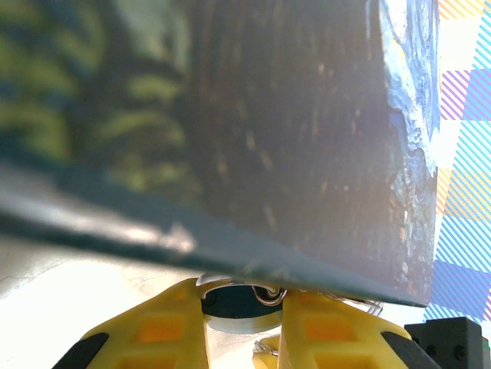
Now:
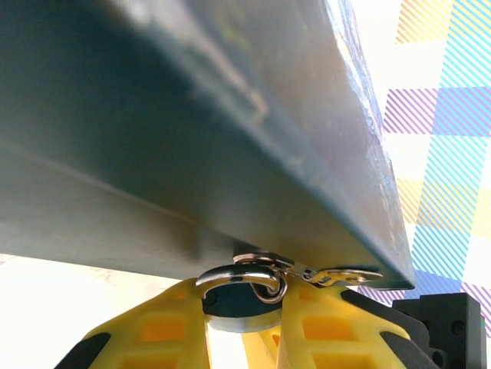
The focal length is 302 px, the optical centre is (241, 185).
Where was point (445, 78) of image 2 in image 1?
[478, 58]
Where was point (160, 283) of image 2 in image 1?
hidden
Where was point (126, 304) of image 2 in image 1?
hidden
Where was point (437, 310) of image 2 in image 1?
moved
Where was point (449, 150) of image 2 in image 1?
[482, 136]
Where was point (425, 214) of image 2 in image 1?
[453, 203]
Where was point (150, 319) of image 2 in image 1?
on the gripper
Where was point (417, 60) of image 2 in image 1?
[448, 40]
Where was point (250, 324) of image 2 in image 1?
moved
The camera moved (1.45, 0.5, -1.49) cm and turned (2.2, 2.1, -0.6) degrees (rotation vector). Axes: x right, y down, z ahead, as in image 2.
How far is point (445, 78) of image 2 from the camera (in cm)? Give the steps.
Match in image 1: (478, 58)
Lens distortion: small
Corrected for the turn = (478, 58) rotated by (-2.2, -2.1, 0.6) degrees = (459, 77)
Disparity in x = 459 - 445 = 14 px
Pixels from centre = 459 - 241 = 218 px
Depth = (focal length * move right - pixels from centre * move ahead) / disparity = (302 * 1.45 - 218 * (-1.49)) / 14 = (437.9 - (-324.82)) / 14 = 762.72 / 14 = 54.5 cm
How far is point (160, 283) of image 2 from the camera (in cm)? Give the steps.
Match in image 1: hidden, so can't triangulate
Depth by eye: about 16.7 cm
